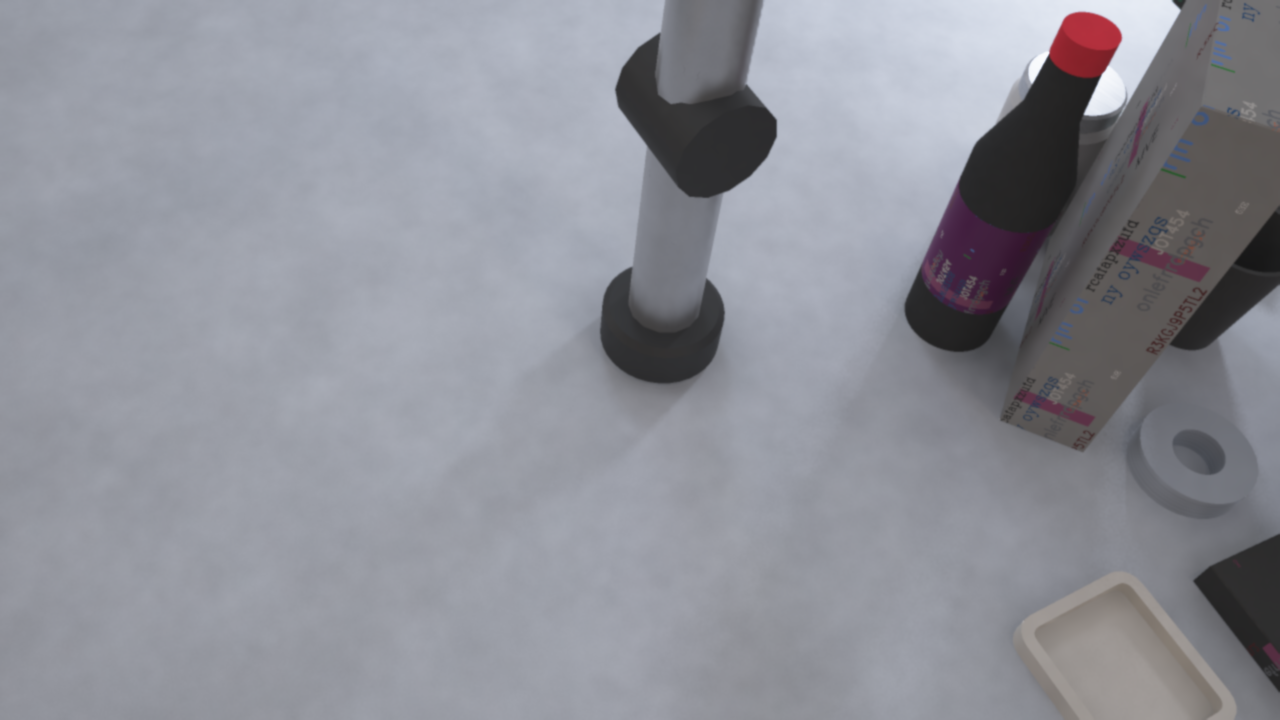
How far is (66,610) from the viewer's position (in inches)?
22.47

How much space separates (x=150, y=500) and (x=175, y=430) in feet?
0.150

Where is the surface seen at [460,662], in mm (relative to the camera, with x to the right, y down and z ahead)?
(-93, 157, 572)

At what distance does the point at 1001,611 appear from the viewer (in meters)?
0.614

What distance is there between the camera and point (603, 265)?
2.417ft

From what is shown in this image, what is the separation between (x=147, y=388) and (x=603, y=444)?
0.271 m

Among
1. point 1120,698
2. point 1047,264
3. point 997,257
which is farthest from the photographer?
point 1047,264

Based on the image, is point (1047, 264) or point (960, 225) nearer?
point (960, 225)

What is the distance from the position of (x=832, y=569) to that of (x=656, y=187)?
0.770 ft

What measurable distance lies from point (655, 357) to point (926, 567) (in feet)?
0.646

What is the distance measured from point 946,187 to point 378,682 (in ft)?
1.711

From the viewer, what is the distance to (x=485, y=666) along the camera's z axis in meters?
0.572

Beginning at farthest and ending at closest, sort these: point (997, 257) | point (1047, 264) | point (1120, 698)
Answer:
point (1047, 264), point (997, 257), point (1120, 698)

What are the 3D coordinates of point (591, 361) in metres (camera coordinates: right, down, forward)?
(-0.030, 0.001, 0.690)

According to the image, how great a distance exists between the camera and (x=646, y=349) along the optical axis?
0.658m

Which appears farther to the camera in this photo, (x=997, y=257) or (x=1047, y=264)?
(x=1047, y=264)

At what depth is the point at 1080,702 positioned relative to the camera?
1.881 feet

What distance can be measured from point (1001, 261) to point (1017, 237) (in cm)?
2.1

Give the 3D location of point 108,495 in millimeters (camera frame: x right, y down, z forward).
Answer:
(-294, 75, 610)

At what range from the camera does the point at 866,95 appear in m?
0.860

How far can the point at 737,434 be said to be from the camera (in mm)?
667

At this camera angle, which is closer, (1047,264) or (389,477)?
(389,477)

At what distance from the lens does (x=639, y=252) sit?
62.4 centimetres
